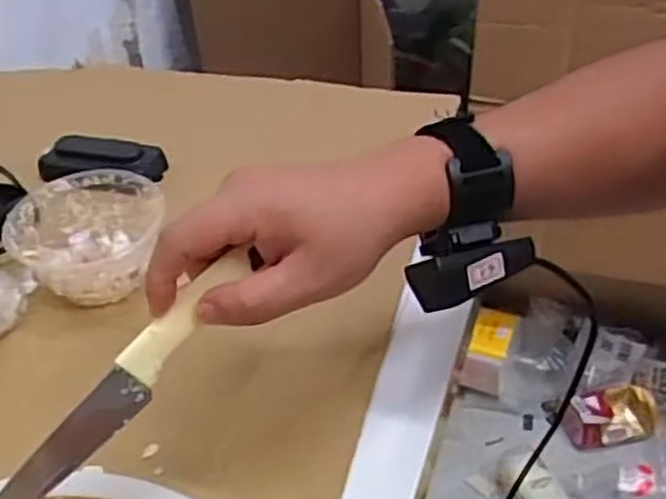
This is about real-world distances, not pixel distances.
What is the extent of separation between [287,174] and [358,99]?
0.375 meters

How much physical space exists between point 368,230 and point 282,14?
0.832 m

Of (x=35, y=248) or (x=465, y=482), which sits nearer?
(x=35, y=248)

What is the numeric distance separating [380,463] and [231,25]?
2.788 ft

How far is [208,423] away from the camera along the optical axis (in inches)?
19.03

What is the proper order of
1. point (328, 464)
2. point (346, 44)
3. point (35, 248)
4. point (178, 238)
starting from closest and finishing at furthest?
1. point (178, 238)
2. point (328, 464)
3. point (35, 248)
4. point (346, 44)

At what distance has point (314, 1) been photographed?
1146mm

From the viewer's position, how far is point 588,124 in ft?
1.410

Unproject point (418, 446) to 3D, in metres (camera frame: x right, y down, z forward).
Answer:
(0.050, 0.114, 0.462)

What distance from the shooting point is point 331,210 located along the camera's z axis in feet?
1.276

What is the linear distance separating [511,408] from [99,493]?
0.969 m

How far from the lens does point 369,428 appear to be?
474mm

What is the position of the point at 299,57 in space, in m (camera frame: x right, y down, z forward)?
(-0.052, -0.292, 1.210)

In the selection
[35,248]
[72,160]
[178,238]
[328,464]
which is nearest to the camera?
[178,238]

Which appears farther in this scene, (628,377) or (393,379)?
(628,377)

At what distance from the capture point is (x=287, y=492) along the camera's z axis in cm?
44.7

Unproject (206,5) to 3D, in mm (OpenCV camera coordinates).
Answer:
(-184, -355, 1150)

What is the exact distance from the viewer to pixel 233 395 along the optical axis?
498 millimetres

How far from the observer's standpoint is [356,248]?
0.394 m

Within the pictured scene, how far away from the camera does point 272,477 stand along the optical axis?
1.494ft

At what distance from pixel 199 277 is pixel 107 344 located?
164mm

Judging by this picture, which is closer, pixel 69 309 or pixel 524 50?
pixel 69 309

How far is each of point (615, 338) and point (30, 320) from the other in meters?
0.960
